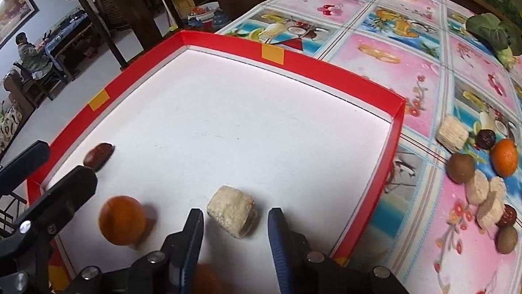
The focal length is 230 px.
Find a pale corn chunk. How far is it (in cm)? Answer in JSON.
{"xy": [233, 216], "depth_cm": 11.2}
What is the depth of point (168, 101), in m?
0.21
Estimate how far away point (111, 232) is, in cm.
11.7
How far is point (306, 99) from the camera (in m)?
0.17
